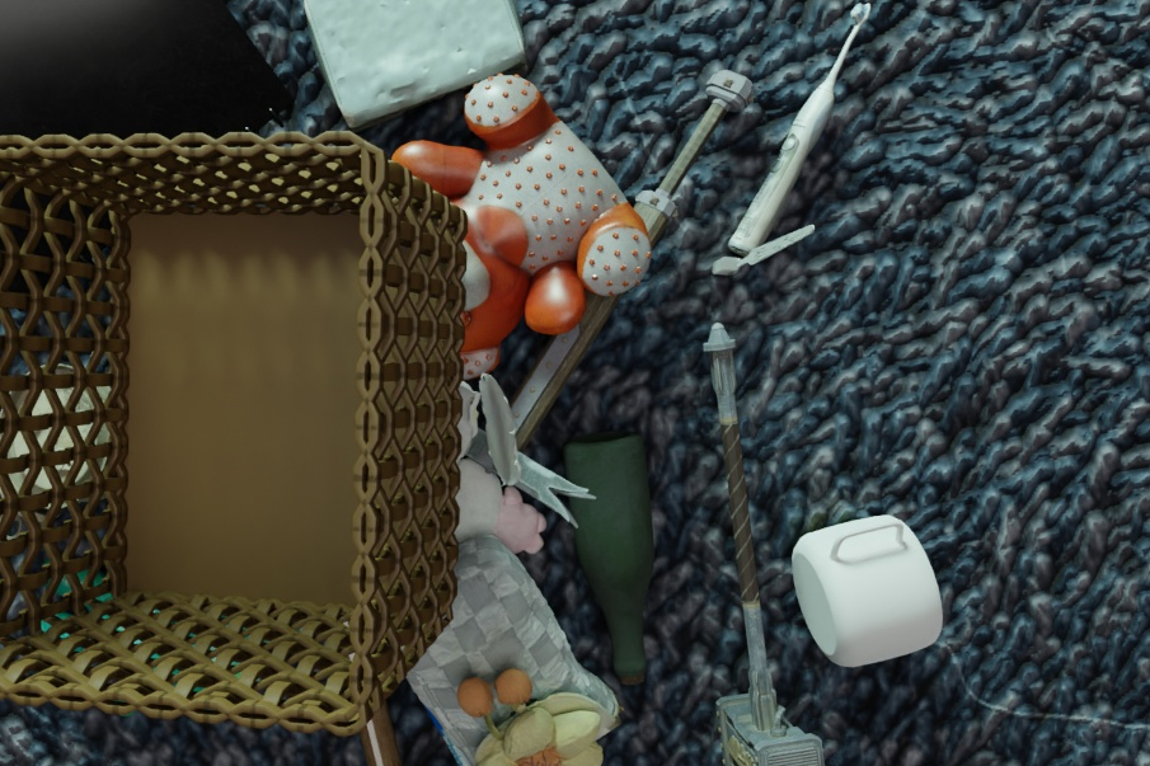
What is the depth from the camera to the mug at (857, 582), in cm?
78.1
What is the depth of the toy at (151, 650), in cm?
78.9
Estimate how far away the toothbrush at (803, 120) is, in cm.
79.2
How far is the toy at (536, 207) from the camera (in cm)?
75.1
